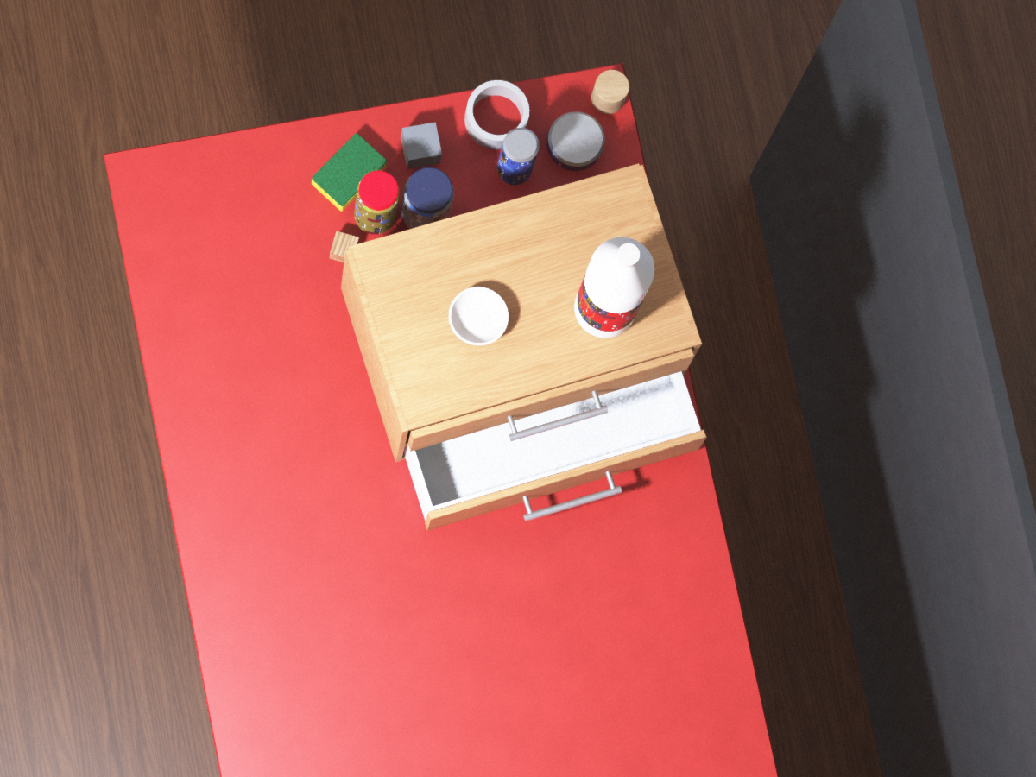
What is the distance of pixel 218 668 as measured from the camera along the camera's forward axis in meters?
5.136

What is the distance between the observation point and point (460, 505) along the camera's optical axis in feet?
16.743

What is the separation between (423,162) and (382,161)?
0.063m

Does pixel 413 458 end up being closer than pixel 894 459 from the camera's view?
Yes

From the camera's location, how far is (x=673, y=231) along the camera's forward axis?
625.9 centimetres

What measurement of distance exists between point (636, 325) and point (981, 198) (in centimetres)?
144.0

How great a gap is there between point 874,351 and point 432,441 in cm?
83.3

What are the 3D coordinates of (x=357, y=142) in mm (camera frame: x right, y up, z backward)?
(-238, 364, -5281)

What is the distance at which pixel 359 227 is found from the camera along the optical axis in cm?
528.1

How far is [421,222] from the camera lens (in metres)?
5.221

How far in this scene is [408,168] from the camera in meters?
5.310

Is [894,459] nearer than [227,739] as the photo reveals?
No

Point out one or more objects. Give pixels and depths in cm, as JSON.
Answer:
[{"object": "cylinder", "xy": [609, 91], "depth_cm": 529.6}, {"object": "can", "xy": [517, 156], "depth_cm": 519.0}]

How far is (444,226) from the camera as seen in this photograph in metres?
5.063

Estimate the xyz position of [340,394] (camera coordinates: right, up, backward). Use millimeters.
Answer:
(-261, -8, -5233)

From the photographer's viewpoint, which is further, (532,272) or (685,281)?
(685,281)

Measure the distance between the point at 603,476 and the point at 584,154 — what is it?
0.487m

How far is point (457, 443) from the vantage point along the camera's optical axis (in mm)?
5219
